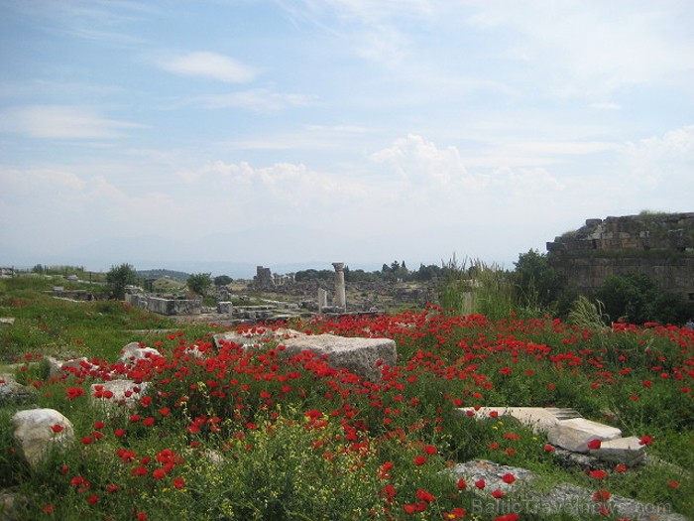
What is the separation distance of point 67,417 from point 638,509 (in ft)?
14.5

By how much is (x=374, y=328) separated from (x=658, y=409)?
435 cm

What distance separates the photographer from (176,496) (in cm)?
394

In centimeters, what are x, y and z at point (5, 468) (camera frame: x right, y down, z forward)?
(-250, 152, 475)

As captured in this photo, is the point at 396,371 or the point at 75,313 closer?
the point at 396,371

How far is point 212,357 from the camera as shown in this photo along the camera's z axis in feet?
20.6

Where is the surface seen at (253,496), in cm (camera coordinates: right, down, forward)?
(-55, 139, 383)

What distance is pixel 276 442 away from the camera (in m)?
4.19

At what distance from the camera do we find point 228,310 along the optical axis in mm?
26016

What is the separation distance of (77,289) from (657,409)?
1131 inches

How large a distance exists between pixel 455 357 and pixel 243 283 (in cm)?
4736

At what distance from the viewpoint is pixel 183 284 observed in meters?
48.3

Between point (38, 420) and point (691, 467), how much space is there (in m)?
4.94

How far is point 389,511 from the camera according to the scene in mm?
4055

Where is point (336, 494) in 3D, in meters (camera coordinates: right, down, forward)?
(-0.06, 1.41, 3.92)

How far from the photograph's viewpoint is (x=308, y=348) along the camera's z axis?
23.8 ft

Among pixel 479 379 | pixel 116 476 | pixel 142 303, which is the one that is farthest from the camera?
pixel 142 303

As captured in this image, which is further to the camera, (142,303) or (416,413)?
(142,303)

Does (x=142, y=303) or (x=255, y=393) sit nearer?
(x=255, y=393)

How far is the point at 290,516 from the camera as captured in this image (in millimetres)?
3752

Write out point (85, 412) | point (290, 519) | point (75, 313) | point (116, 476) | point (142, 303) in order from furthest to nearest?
point (142, 303) > point (75, 313) > point (85, 412) > point (116, 476) > point (290, 519)

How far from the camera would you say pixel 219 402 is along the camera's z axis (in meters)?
5.68

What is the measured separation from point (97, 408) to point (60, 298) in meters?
21.2
